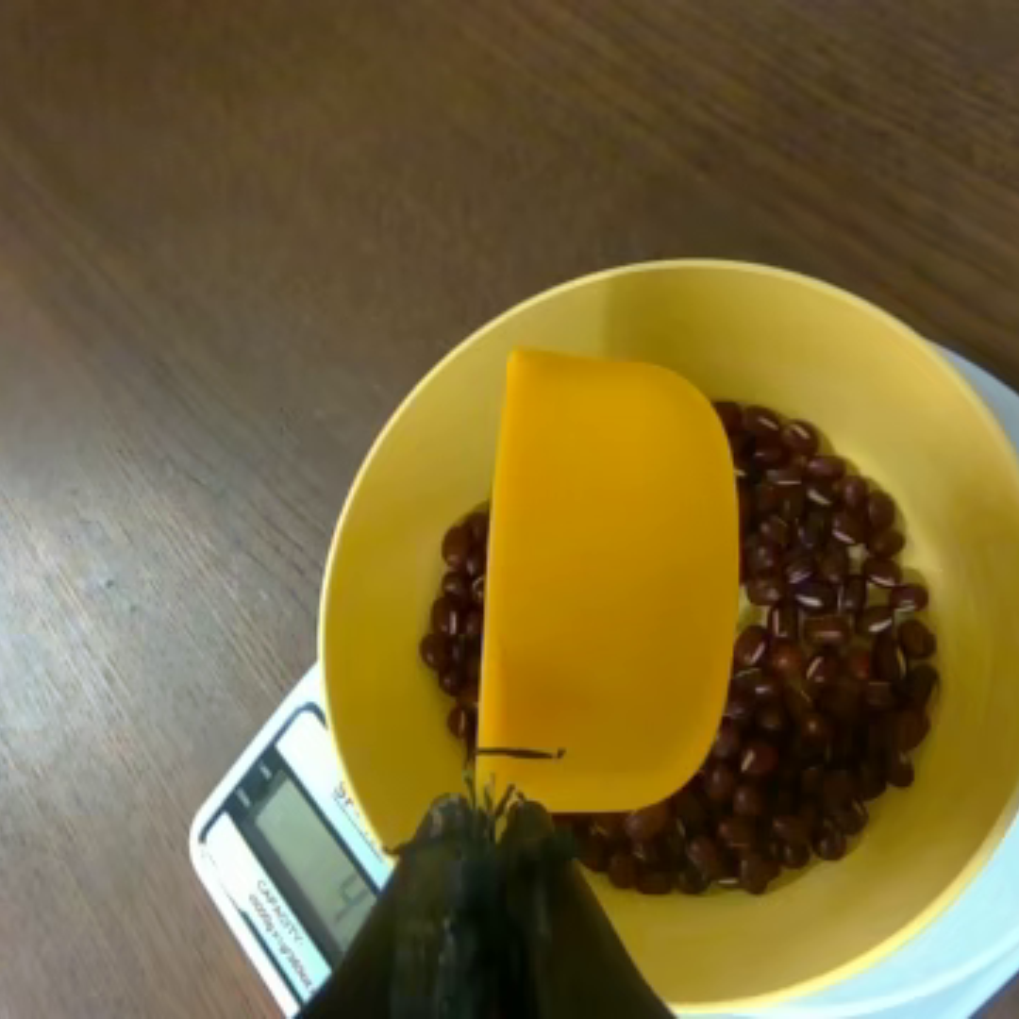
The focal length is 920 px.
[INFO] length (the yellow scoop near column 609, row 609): 0.058 m
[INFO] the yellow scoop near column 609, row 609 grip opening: 0.032 m
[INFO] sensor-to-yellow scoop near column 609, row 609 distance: 0.111 m
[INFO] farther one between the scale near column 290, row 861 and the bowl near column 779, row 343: the scale
